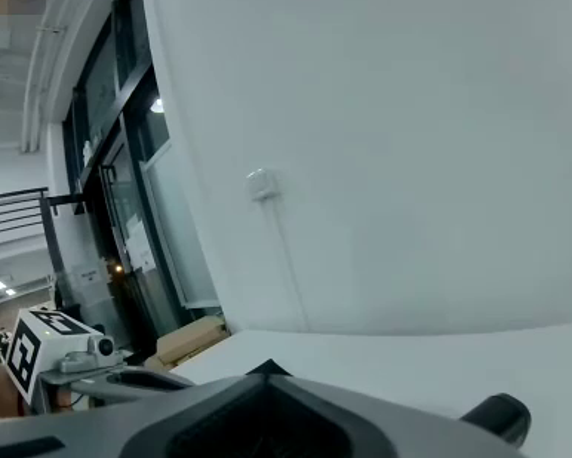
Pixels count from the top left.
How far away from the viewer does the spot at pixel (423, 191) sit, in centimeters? 51.3 centimeters
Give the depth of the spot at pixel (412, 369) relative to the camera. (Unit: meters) 0.351 meters
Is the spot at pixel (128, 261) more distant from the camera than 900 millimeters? yes
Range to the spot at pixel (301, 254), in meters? 0.703 meters
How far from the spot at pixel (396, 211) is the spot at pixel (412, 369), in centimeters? 37.0 centimeters
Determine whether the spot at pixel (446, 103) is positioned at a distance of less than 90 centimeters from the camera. yes
